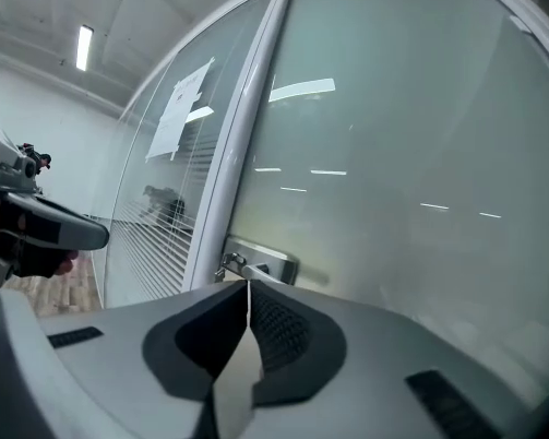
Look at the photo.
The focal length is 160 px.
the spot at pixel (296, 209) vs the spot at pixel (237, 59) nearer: the spot at pixel (296, 209)
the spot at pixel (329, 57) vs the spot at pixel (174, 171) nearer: the spot at pixel (329, 57)
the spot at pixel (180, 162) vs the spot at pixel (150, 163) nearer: the spot at pixel (180, 162)
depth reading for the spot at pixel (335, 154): 29 centimeters
